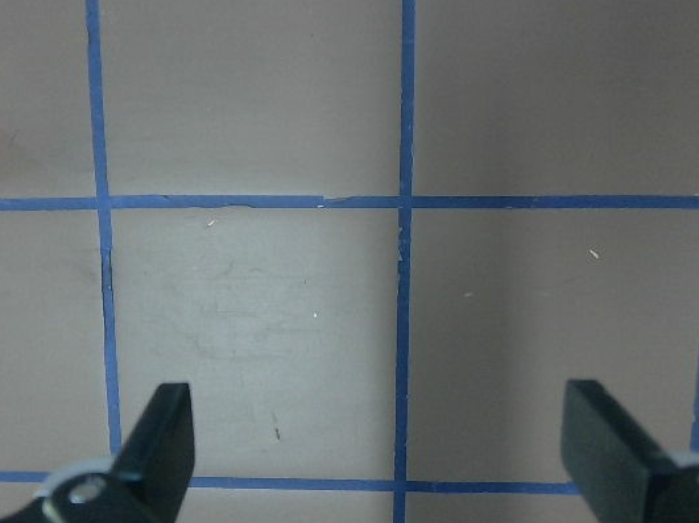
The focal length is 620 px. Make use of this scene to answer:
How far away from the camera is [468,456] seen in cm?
51.8

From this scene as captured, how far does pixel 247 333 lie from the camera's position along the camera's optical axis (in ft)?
1.65

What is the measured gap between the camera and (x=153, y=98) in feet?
1.55

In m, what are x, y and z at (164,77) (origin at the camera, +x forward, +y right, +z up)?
(0.468, -0.143, 0.142)

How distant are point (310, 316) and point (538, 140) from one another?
225 mm

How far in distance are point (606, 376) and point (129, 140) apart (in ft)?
1.39

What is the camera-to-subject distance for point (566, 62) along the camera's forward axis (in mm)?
462

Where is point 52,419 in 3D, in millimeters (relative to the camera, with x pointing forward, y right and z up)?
(519, -252, -134)

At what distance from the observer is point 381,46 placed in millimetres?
462

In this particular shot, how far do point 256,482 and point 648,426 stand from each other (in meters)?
0.33

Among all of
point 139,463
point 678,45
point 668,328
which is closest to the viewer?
point 139,463

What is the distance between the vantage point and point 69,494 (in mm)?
96

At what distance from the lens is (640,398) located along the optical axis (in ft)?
1.66

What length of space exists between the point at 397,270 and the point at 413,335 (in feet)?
0.18

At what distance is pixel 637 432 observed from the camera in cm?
12.0

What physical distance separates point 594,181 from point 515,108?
83mm

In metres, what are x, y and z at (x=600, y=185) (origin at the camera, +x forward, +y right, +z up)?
(0.478, 0.193, 0.059)

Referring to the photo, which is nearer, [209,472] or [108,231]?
[108,231]

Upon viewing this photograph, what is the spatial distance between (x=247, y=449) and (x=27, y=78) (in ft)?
1.14

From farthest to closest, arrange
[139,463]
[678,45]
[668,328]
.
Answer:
[668,328] → [678,45] → [139,463]

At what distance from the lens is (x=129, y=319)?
1.650ft

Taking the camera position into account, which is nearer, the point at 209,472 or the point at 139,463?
the point at 139,463

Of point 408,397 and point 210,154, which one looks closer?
point 210,154
